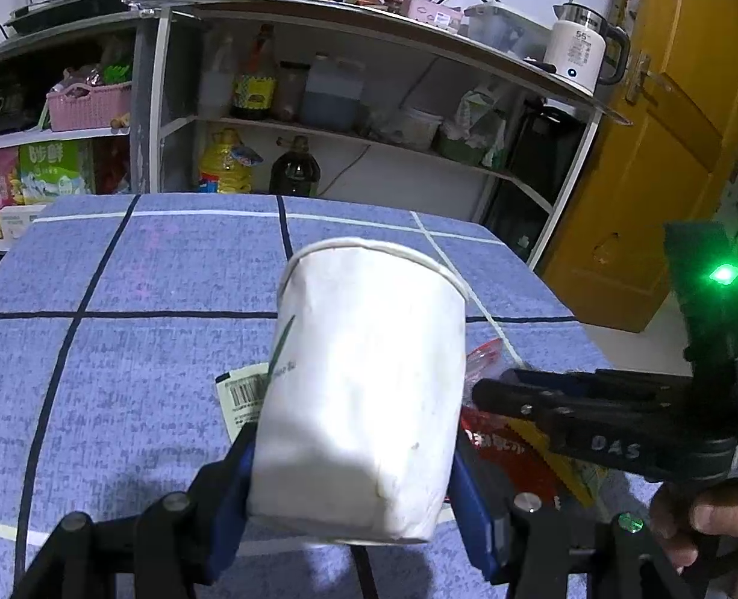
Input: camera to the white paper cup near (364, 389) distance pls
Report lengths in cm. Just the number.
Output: 8.5
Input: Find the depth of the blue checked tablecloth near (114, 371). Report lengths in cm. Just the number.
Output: 17.5
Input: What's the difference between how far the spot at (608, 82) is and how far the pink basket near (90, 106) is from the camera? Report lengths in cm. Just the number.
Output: 10.7
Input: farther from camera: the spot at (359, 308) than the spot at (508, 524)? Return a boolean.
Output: True
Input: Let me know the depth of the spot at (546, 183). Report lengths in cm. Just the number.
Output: 106.3
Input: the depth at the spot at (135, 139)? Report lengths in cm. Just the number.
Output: 63.1
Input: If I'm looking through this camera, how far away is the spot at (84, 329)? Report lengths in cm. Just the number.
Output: 19.0
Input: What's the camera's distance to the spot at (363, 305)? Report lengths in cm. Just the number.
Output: 9.9
